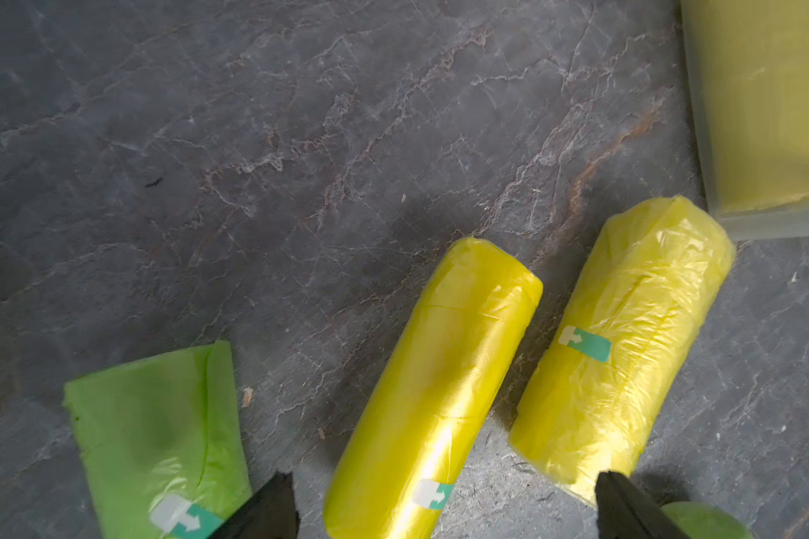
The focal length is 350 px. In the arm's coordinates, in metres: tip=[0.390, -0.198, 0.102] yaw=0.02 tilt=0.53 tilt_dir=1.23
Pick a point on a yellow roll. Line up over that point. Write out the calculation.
Yellow roll: at (428, 407)
Going straight down, the gripper lands at: (419, 438)
Gap right in the image ≈ 0.004 m
Gap up in the image ≈ 0.011 m
Image right, in the arm's axes = (cos(yaw), sin(yaw)) = (cos(0.02), sin(0.02)) = (1.000, 0.020)
Image up, in the arm's axes = (-sin(yaw), cos(yaw)) = (-0.020, 1.000)
Move = gap right · image right + gap up · image up = 0.004 · (1.000, 0.020) + 0.011 · (-0.020, 1.000) = (0.004, 0.011) m
Target = tip + move = (0.390, -0.198) + (0.004, 0.011) = (0.394, -0.187) m
Length of the move = √(0.004² + 0.011²) = 0.012 m
Lined up before the move (within 0.02 m)? 0.012 < 0.02, so yes
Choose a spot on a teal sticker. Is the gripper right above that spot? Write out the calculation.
Teal sticker: at (580, 340)
Going straight down, the gripper lands at: (419, 438)
Gap right in the image ≈ 0.079 m
Gap up in the image ≈ 0.033 m
Image right, in the arm's axes = (cos(yaw), sin(yaw)) = (cos(0.02), sin(0.02)) = (1.000, 0.020)
Image up, in the arm's axes = (-sin(yaw), cos(yaw)) = (-0.020, 1.000)
Move = gap right · image right + gap up · image up = 0.079 · (1.000, 0.020) + 0.033 · (-0.020, 1.000) = (0.078, 0.035) m
Target = tip + move = (0.390, -0.198) + (0.078, 0.035) = (0.468, -0.163) m
Length of the move = √(0.078² + 0.035²) = 0.085 m
Lined up (within 0.02 m)? 0.085 ≥ 0.02, so no
